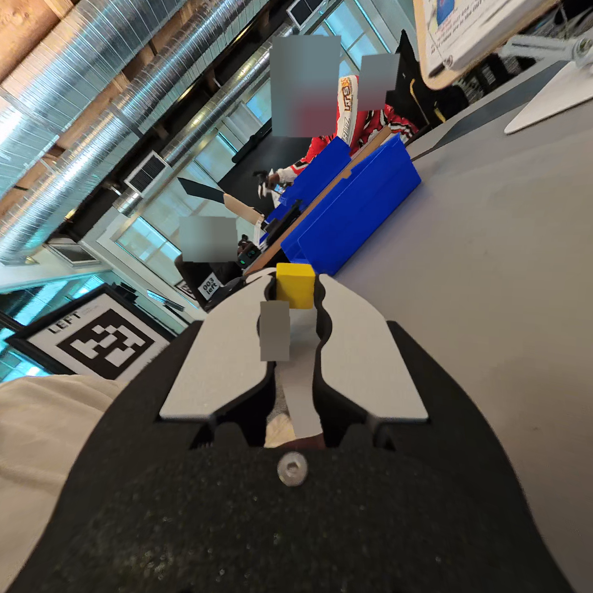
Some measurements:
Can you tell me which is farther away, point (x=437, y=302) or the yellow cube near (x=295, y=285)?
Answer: point (x=437, y=302)
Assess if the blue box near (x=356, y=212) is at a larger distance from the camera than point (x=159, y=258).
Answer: no
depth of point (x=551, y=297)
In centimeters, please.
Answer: ~16.0 centimeters
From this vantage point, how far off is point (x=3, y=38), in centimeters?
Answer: ~208.3 centimeters
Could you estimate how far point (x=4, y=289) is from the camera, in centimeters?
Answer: ~265.4 centimeters
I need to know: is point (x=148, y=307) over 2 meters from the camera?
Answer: yes
